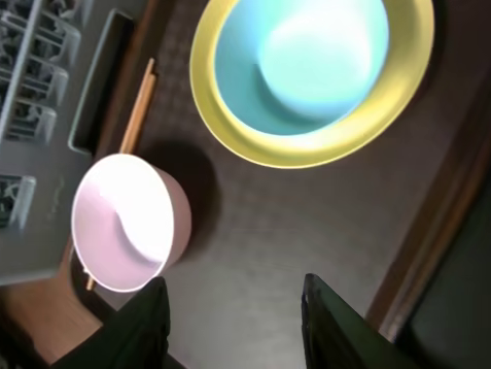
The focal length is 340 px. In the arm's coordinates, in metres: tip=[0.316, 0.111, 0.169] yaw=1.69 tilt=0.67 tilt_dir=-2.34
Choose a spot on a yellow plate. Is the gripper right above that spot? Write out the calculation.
Yellow plate: at (306, 151)
Going straight down, the gripper lands at: (333, 244)
Gap right in the image ≈ -0.017 m
Gap up in the image ≈ 0.070 m
Image right, in the arm's axes = (cos(yaw), sin(yaw)) = (cos(1.69), sin(1.69)) = (-0.119, 0.993)
Image up, in the arm's axes = (-sin(yaw), cos(yaw)) = (-0.993, -0.119)
Move = gap right × image right + gap up × image up = -0.017 × (-0.119, 0.993) + 0.070 × (-0.993, -0.119) = (-0.067, -0.025) m
Goal = tip + move = (0.316, 0.111) + (-0.067, -0.025) = (0.249, 0.086) m
Distance to move = √((-0.067)² + (-0.025)²) = 0.072 m
Lined up (within 0.02 m)? 0.072 ≥ 0.02, so no
